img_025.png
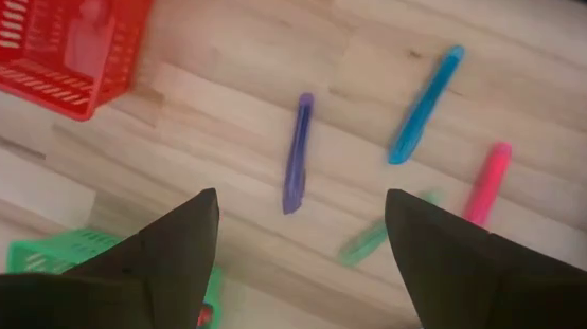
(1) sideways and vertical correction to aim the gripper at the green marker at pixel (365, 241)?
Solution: 6.0 cm right, 10.1 cm down
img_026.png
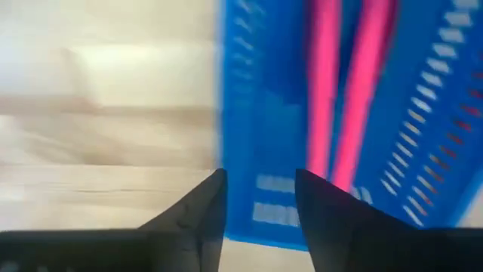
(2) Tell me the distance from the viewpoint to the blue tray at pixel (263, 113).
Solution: 16.2 cm
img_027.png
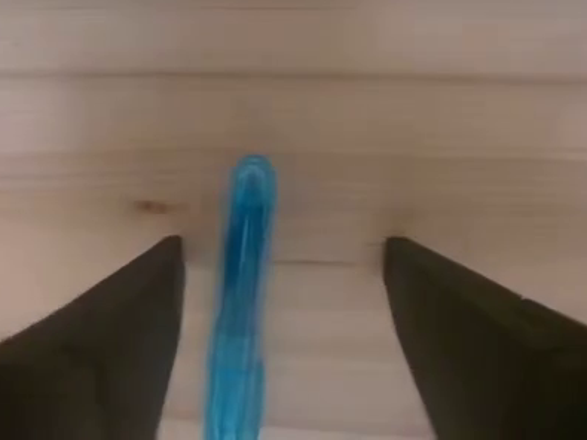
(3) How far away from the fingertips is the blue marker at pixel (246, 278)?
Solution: 1.1 cm
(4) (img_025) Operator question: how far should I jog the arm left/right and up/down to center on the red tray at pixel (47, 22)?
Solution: 18.0 cm left, 5.3 cm up
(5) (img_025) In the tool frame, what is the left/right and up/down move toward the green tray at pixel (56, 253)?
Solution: 16.0 cm left, 9.7 cm down
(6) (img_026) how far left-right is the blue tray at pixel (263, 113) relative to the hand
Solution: 0.6 cm right
